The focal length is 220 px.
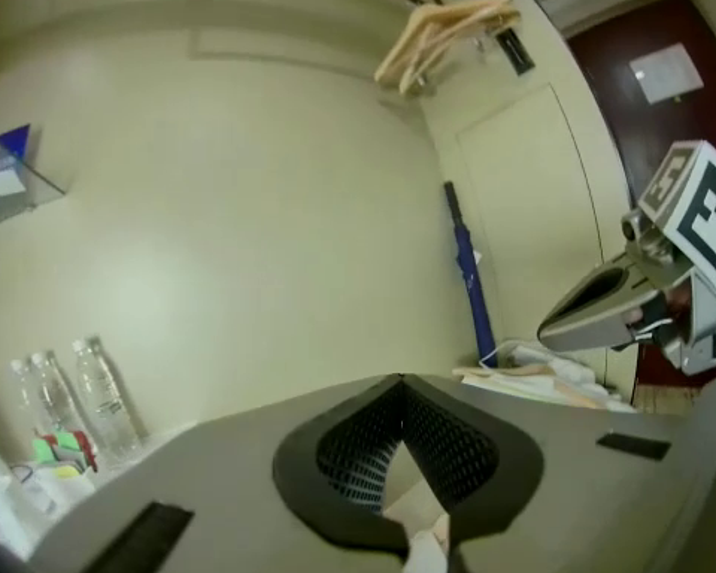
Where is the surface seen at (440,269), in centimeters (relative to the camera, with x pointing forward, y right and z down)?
(71.1, 27.4, -5.5)

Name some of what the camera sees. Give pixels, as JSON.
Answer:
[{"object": "white cloth", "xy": [427, 545]}]

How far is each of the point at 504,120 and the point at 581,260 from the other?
1.637 ft

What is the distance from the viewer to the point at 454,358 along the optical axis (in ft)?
2.386

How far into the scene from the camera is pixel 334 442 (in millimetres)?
69

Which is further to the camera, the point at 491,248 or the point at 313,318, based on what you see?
the point at 491,248

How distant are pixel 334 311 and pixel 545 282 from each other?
2.114 feet

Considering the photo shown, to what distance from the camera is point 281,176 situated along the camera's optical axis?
1.578ft

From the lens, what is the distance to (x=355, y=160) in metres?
0.572

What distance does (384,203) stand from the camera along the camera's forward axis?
24.11 inches

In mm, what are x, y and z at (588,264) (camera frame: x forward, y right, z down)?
(435, 648, -46)

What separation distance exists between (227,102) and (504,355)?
116.6cm

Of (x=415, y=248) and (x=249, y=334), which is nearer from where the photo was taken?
(x=249, y=334)

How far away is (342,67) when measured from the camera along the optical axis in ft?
1.795

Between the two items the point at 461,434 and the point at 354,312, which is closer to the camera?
the point at 461,434

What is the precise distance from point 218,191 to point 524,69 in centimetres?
87.3

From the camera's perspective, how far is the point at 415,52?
462 millimetres

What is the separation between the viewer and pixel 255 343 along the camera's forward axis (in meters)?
0.456
